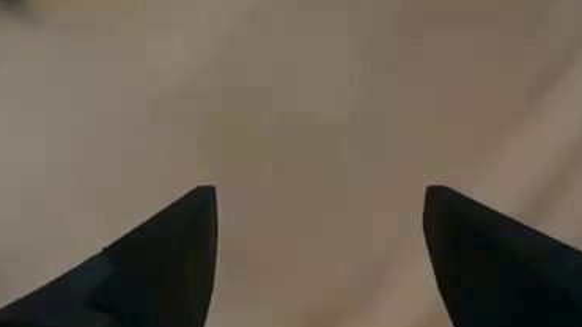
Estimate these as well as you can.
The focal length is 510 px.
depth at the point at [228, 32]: 326 mm
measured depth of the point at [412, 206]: 354 mm
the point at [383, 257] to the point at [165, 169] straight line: 157 mm
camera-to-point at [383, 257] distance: 355 mm
